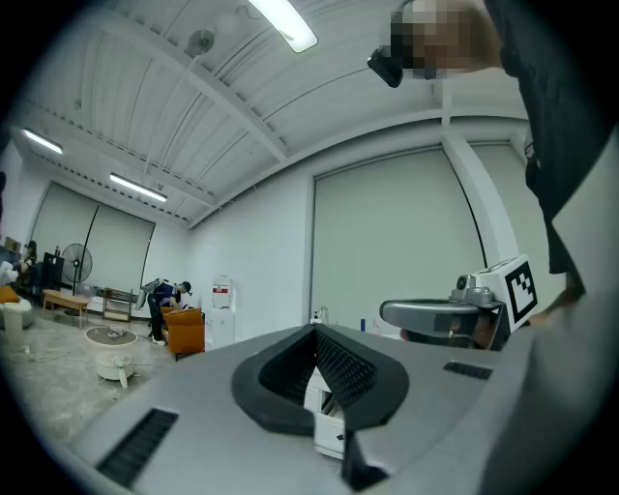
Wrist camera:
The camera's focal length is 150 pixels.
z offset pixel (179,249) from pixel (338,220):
163 cm
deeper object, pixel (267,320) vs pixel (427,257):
pixel (267,320)
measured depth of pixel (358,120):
119 cm
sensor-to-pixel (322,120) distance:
126 cm
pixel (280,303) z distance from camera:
131 cm
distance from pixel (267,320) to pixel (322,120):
217 cm
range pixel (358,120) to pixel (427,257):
148 cm
